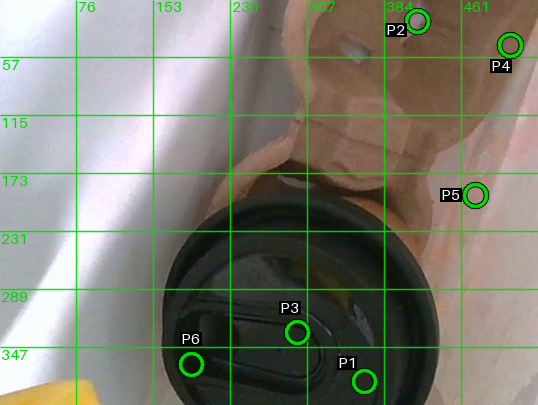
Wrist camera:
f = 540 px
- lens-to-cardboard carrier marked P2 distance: 23.8 centimeters
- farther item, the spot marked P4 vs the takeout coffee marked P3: the spot marked P4
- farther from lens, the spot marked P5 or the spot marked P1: the spot marked P5
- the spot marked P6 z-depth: 16.3 centimeters
